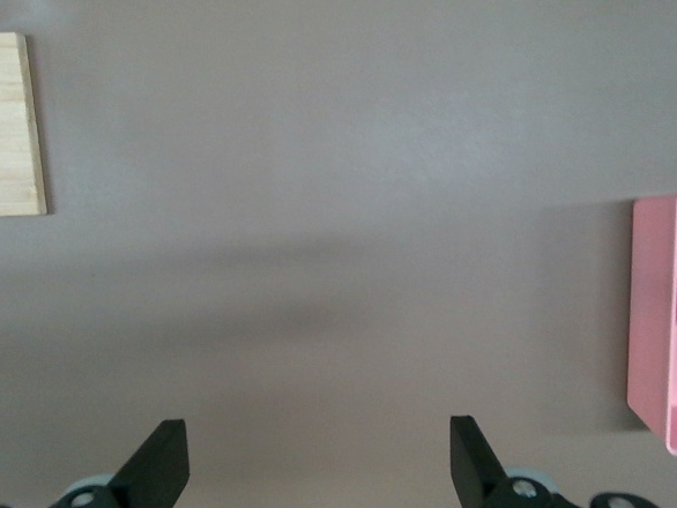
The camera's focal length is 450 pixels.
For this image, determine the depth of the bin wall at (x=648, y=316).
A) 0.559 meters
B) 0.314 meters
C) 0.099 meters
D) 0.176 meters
A
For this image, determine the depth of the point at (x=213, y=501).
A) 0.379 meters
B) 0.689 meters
B
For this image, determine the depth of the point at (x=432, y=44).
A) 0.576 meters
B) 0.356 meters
A
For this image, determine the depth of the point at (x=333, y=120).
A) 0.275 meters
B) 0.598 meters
B
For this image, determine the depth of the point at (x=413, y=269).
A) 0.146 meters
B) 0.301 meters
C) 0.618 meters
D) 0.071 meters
C
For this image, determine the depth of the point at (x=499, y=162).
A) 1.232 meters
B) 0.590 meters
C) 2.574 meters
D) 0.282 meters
B
